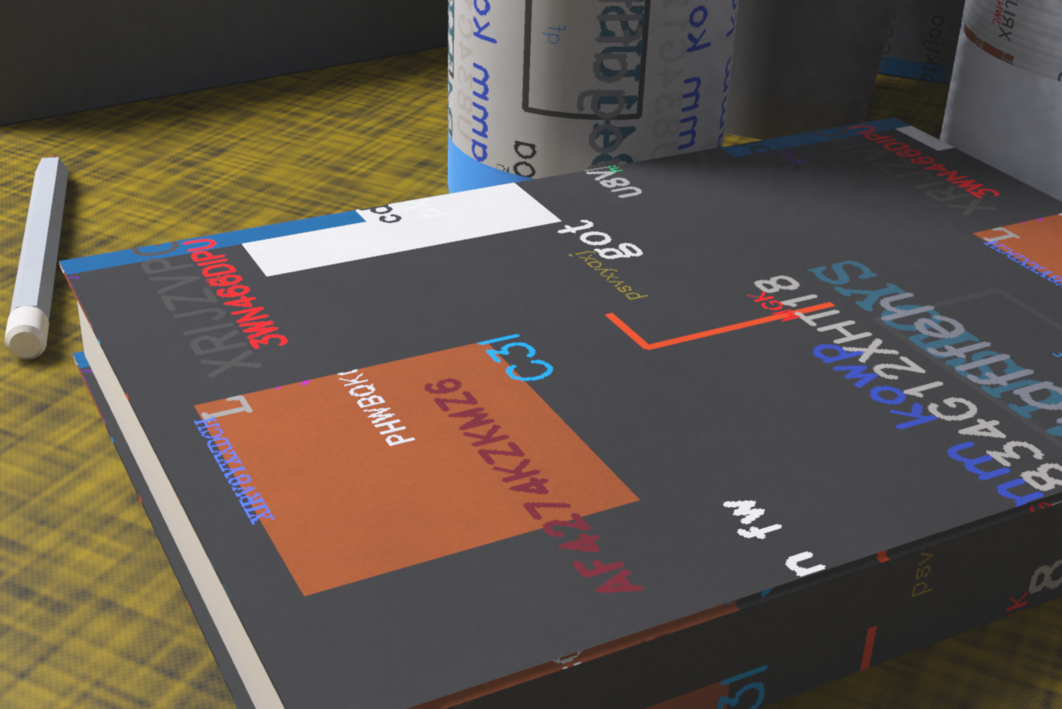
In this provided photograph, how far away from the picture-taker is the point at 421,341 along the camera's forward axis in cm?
24.5

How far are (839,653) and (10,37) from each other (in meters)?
0.276

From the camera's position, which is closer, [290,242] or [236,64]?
[290,242]

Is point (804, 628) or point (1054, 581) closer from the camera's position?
point (804, 628)

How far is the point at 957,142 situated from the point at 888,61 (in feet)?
0.316

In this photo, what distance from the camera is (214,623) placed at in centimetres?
21.0

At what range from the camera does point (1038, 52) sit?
32.0 cm

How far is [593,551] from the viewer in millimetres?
196

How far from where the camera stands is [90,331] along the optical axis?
263 millimetres

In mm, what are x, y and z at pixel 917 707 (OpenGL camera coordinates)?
(54, -50, -201)

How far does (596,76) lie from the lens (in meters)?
0.309

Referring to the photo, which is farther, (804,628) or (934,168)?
(934,168)

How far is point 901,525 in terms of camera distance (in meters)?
0.204

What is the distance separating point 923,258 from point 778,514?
9.6 cm

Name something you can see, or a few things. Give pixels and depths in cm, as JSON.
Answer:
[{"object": "pencil", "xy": [37, 262], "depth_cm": 29.6}]

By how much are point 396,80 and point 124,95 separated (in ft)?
0.256

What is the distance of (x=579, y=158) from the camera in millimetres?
319

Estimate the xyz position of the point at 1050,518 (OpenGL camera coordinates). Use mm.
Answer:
(77, -24, -212)
